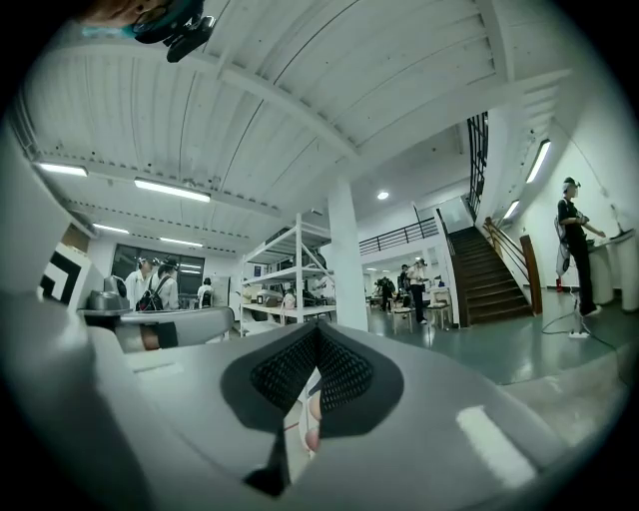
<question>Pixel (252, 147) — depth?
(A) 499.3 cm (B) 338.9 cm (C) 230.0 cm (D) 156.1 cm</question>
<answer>(D) 156.1 cm</answer>
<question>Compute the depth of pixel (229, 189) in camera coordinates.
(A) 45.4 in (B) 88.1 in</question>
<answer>(B) 88.1 in</answer>
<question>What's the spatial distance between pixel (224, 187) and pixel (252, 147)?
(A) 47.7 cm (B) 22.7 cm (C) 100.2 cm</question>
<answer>(C) 100.2 cm</answer>
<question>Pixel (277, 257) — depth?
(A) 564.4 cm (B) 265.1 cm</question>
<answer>(B) 265.1 cm</answer>
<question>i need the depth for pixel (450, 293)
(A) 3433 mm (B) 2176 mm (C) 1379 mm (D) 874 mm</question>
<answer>(B) 2176 mm</answer>
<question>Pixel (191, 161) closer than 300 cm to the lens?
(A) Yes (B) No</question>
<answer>(A) Yes</answer>
